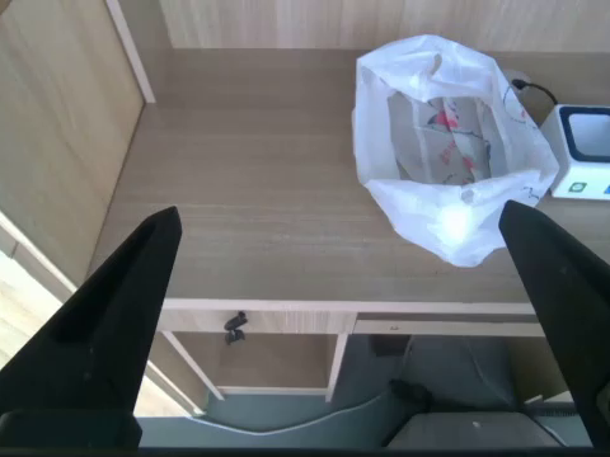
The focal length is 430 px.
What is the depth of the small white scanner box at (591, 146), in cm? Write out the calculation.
Actual span ≈ 12.1 cm
Endpoints: (589, 199), (594, 107)
Span in pixels = √((594 - 589)² + (199 - 107)²) = 92 px
Depth = focal length · actual span / span in pixels = 430 · 12.1 / 92 = 56.6 cm
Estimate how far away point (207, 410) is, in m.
1.07
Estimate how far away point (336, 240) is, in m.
0.51
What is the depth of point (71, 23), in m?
0.45
